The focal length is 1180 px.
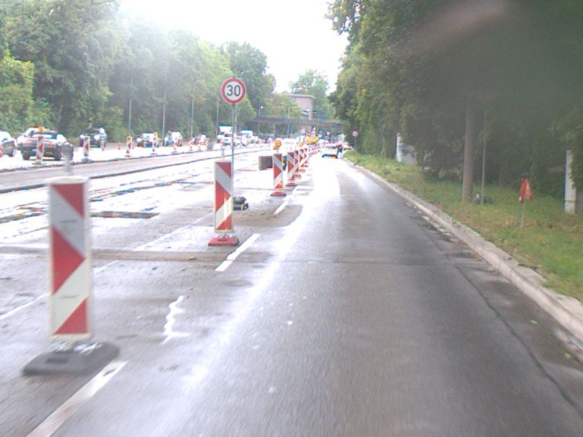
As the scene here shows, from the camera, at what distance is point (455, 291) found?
500 inches

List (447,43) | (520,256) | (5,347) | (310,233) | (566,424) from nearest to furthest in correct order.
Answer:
(566,424) < (5,347) < (520,256) < (310,233) < (447,43)

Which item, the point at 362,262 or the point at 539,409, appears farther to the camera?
the point at 362,262

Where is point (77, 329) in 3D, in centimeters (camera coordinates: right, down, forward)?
(-147, 72, 843)

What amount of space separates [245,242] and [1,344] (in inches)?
371

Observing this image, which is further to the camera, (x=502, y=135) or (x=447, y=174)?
(x=447, y=174)

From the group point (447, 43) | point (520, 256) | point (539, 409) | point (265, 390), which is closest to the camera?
point (539, 409)

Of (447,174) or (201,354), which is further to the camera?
(447,174)

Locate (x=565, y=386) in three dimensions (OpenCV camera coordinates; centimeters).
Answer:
(178, 104, 763)

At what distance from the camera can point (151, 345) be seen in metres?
8.95

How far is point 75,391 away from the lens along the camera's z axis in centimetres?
796

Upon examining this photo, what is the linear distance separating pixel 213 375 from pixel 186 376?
18 cm

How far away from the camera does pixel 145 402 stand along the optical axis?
714 cm

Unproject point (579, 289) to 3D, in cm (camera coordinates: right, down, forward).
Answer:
(283, 68, 1152)

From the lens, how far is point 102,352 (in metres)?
8.37

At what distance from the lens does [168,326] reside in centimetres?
1016

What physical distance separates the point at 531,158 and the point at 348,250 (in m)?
19.3

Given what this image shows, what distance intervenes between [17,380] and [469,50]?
24.0m

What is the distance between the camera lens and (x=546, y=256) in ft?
46.9

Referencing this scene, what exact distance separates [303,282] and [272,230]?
783 centimetres

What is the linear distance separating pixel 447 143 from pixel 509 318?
1207 inches

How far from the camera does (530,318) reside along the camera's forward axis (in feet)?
34.7

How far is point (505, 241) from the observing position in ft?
58.7
